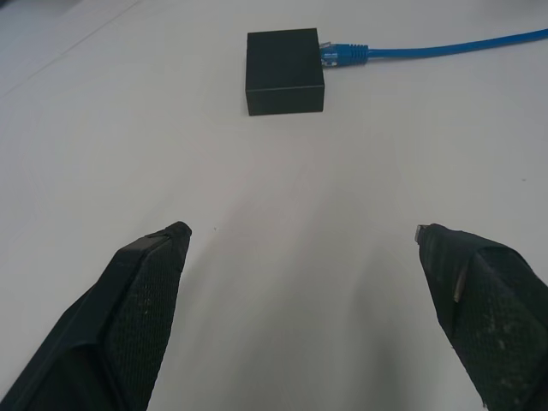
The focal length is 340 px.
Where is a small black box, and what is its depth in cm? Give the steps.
Location: (284, 74)
Edges: (245, 74), (321, 69)
Apparent size = √((321 - 245)² + (74 - 69)²) = 76 px
Physical size ≈ 4.3 cm
Distance = focal length · physical size / apparent size = 340 · 4.3 / 76 = 19.2 cm
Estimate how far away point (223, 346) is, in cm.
13.2
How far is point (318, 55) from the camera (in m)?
0.20
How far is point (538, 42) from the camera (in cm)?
20.7
